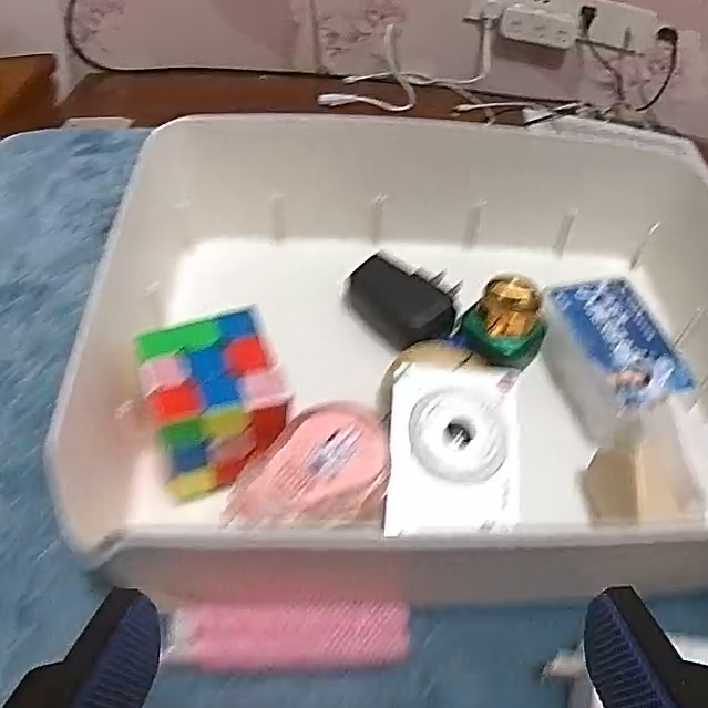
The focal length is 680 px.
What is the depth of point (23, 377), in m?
0.33
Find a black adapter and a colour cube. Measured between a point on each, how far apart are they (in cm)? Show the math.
Black adapter: at (397, 299), depth ≈ 34.8 cm
Colour cube: at (209, 398), depth ≈ 26.3 cm
Offset across the image ≈ 9.4 cm
Depth offset = 34.8 − 26.3 = 8.5 cm
Straight-line distance = √(offset across the image² + depth offset²) = √(9.4² + 8.5²) = 12.7 cm
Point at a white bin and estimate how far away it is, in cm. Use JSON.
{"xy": [142, 253], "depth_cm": 31.0}
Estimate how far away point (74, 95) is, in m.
1.08
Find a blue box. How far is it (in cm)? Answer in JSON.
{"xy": [630, 342], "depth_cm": 32.8}
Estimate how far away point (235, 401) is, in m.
0.26
